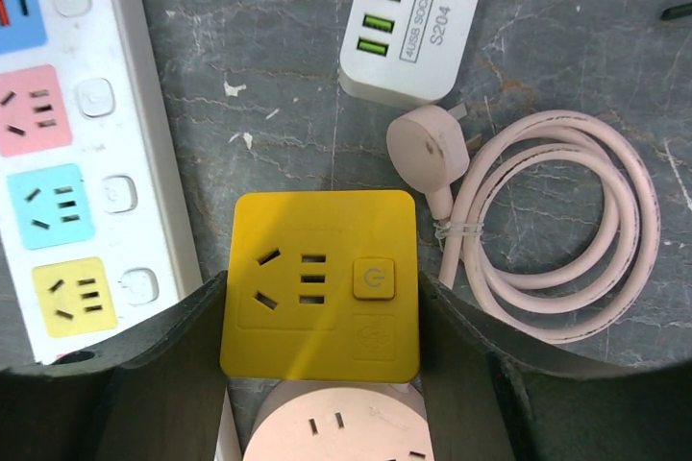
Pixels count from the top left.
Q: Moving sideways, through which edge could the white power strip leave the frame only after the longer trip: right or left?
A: right
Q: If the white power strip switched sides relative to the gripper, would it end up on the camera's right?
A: yes
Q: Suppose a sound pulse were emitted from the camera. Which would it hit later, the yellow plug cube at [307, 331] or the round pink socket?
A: the round pink socket
